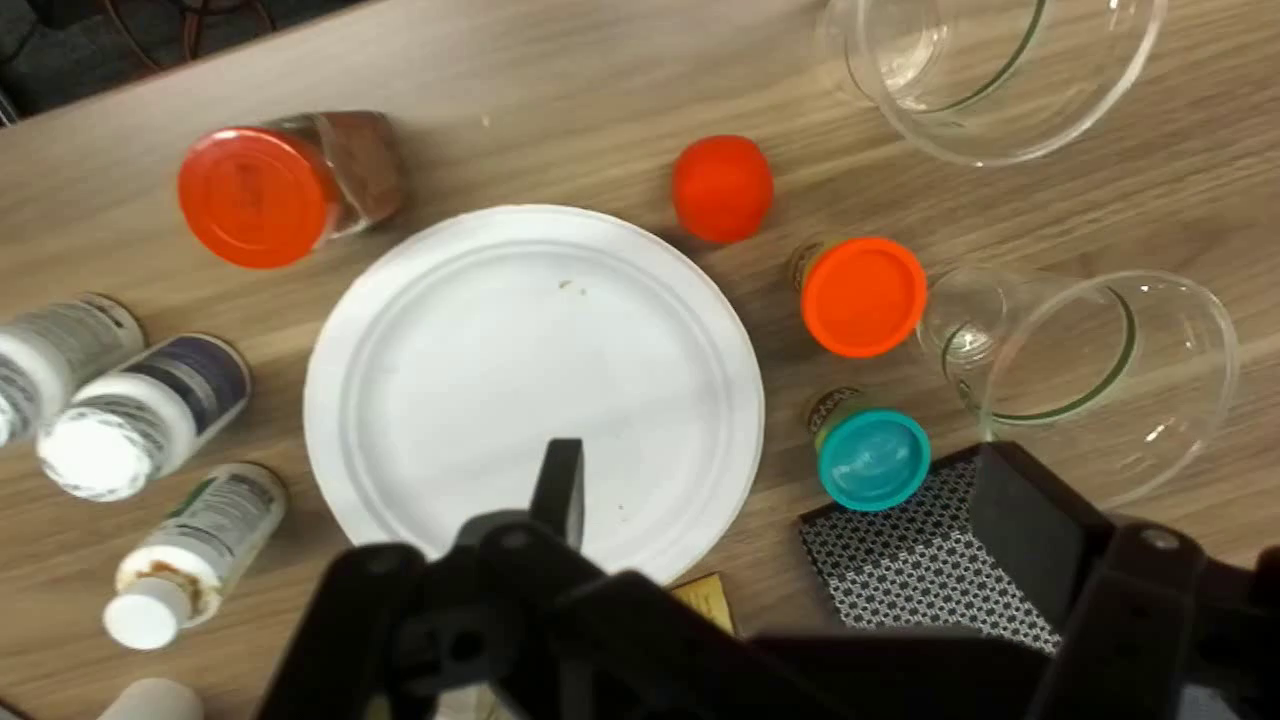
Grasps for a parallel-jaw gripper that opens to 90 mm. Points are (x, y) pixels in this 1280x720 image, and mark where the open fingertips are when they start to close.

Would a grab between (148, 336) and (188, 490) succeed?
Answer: Yes

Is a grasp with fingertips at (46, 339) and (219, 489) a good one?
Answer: No

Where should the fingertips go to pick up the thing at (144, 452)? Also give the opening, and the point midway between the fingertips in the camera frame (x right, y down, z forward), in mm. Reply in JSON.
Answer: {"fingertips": [[133, 341], [154, 488]], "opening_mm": 66, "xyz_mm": [-204, 22, 301]}

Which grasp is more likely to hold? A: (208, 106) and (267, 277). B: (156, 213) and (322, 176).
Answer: A

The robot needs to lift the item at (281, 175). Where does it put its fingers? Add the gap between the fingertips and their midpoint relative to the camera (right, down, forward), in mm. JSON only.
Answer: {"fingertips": [[245, 90], [330, 277]], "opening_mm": 65, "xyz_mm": [-121, -60, 252]}

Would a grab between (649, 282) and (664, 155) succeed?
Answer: No

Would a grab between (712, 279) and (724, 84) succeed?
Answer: Yes

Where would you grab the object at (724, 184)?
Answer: [[675, 247], [761, 119]]

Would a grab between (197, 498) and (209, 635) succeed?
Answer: Yes

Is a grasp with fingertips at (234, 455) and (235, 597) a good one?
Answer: No

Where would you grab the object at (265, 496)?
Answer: [[118, 526], [251, 606]]

